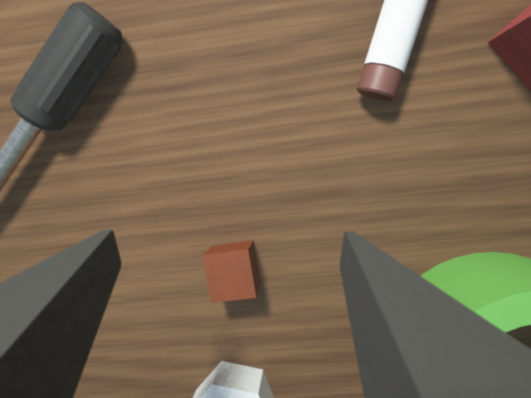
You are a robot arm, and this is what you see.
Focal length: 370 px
Relative distance to fingertips: is the screwdriver or the block seen at (231, 271) closer? Tell me briefly. -> The block — that one's closer.
Give me the in-plane correction for aiming the gripper at the spot at pixel (210, 376). No need to be exact. Tell me briefly. -> Just 2 centimeters to the left and 11 centimeters down.
Is the separation between the spot at pixel (226, 194) and the tool tip below 13 centimeters? -> yes
The distance from the gripper fingertips to the spot at pixel (226, 148) is what? No need to be exact. Tell me briefly. -> The gap is 8 centimeters.
How far is the spot at pixel (210, 376) from me, looking through this camera? No need to be exact. Tell me briefly. -> Close to 19 centimeters.
